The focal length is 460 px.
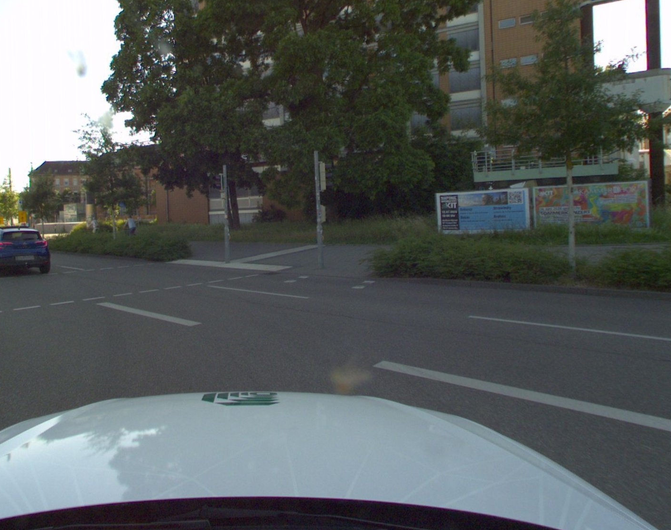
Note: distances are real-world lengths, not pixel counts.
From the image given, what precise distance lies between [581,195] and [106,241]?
67.8 ft

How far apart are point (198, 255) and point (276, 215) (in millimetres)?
20296

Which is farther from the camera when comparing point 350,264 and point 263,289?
point 350,264

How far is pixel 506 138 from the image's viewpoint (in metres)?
10.7

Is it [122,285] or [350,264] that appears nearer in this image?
[122,285]

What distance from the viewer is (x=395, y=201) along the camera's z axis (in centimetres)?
2893

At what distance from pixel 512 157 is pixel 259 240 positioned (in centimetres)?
1484

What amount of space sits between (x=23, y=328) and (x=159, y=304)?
2.49 m

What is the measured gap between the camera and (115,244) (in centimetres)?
1938

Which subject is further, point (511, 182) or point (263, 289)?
point (511, 182)

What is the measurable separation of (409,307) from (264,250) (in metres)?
12.3

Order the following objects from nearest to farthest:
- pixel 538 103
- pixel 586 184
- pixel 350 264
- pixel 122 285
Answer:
pixel 538 103, pixel 122 285, pixel 350 264, pixel 586 184

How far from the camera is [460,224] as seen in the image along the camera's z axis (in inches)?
813

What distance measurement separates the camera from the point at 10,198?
35389mm

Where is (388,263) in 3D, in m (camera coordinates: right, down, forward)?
(1.17, -0.07, 11.89)

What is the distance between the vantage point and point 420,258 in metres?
11.6

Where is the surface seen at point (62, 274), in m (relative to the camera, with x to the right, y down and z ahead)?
(-8.86, 0.38, 13.52)

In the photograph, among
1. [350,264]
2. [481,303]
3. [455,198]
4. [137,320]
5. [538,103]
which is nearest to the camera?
[137,320]

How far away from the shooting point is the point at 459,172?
28.6 metres

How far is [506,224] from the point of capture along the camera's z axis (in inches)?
782

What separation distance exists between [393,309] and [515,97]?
598 centimetres

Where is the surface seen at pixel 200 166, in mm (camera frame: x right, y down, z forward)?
(-7603, -5366, 24334)

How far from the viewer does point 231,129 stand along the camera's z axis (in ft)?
68.7
